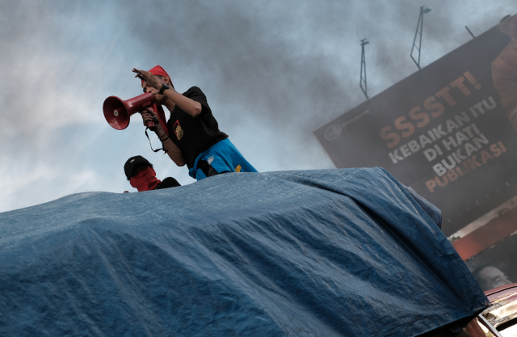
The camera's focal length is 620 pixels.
the man holding megaphone near (191, 128) z-depth = 14 feet
the red cap near (159, 73) distance from viewpoint = 15 feet
far object the black t-shirt near (194, 128) vs the spot at pixel (364, 237) = the black t-shirt near (194, 128)
more distant: the spot at pixel (69, 260) or the spot at pixel (202, 166) = the spot at pixel (202, 166)
the blue pants near (220, 161) distance to camera = 13 feet
distance from camera to the red megaphone near (126, 110) = 14 feet
